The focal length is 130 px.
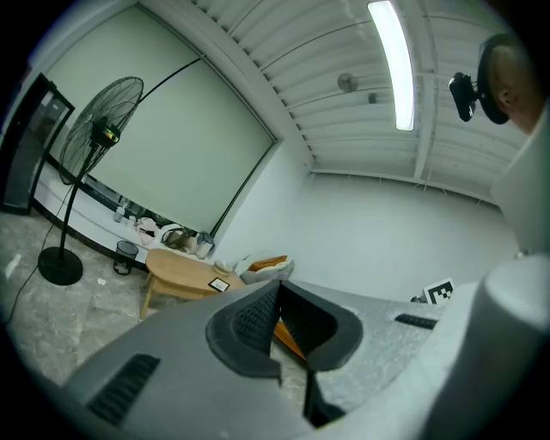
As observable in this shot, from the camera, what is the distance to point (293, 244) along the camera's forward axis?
2.169 meters

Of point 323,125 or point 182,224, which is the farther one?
point 323,125

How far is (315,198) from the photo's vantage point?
2346 millimetres

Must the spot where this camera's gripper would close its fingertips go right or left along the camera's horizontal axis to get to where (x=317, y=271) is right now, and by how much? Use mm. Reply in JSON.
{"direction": "right", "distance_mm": 590}

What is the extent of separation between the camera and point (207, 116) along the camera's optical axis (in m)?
1.258

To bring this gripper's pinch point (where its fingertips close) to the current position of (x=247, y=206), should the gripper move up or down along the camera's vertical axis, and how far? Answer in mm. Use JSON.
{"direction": "up", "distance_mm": 208}

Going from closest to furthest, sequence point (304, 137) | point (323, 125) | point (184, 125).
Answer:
point (184, 125)
point (323, 125)
point (304, 137)

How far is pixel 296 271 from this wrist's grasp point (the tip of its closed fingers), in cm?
200.3

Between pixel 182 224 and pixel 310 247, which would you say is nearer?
pixel 182 224

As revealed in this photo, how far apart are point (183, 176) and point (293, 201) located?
1.873 metres

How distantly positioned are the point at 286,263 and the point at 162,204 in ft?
5.635

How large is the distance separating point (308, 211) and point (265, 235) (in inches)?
34.13

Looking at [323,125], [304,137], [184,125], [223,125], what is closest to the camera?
[184,125]

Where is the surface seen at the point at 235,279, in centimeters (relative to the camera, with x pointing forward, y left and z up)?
(133.7, 45.4, -69.8)

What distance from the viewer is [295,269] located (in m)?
1.952

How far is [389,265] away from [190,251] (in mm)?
2483

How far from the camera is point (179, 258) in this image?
1035 mm

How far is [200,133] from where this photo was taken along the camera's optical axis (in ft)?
4.221

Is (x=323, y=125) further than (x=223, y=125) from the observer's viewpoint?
Yes

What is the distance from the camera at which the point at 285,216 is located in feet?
8.021

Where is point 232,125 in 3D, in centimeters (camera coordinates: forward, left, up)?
(151.2, 60.4, 127.6)

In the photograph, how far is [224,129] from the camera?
1466 mm

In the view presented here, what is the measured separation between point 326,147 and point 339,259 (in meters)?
1.874

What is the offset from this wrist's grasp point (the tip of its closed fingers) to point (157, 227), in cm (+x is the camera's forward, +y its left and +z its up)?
(108.9, 139.1, -6.0)

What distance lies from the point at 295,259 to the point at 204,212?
1536mm

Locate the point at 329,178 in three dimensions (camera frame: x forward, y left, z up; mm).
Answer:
(2378, -1040, 771)

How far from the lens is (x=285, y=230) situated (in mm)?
2376
